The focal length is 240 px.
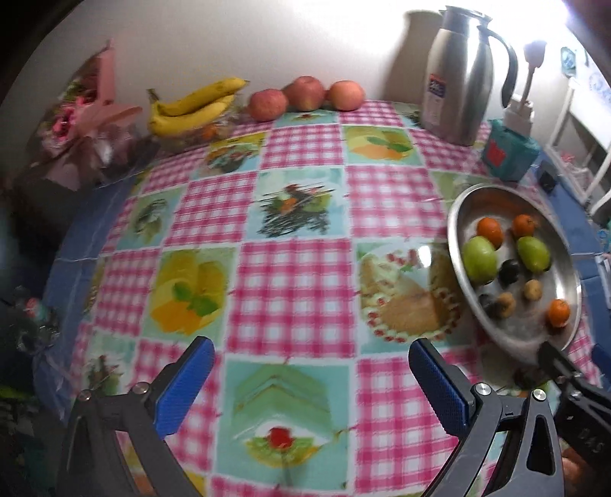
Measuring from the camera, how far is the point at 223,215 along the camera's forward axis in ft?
0.93

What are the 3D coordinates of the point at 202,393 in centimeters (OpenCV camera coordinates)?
(-10.2, 11.8, 18.5)

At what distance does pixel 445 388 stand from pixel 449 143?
41.0cm

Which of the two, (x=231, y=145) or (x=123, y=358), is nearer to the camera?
(x=123, y=358)

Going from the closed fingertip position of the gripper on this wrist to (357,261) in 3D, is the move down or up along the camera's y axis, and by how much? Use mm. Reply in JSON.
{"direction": "up", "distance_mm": 42}

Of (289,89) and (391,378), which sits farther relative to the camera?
(289,89)

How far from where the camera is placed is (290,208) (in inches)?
10.82

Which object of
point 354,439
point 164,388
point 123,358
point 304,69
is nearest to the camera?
point 164,388

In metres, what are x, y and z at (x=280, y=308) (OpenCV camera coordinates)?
(-0.028, 0.037, 0.220)

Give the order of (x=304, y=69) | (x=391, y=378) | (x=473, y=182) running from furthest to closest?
(x=304, y=69), (x=473, y=182), (x=391, y=378)

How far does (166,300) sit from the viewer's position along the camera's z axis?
0.775ft

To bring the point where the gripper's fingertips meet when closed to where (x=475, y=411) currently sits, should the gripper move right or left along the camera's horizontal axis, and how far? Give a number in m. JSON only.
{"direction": "right", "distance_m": 0.056}

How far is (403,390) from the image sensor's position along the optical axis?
171mm

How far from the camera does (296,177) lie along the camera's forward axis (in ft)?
0.98

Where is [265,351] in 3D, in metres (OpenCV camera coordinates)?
(-0.040, 0.074, 0.202)

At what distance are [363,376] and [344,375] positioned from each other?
1.7 cm

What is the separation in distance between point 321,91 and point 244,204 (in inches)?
11.37

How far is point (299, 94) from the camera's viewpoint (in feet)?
1.17

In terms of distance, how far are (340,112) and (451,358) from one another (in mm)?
442

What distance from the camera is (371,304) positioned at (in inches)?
8.35

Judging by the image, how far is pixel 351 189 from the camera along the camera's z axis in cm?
27.8

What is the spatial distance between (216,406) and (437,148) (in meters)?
0.46

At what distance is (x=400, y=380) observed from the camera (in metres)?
0.18

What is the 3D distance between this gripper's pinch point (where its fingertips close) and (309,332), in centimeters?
7.9

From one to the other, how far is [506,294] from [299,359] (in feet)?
0.72

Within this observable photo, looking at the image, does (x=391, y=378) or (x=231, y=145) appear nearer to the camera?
(x=391, y=378)

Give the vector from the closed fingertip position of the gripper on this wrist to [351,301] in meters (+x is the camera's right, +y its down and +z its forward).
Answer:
(0.039, -0.005, 0.085)
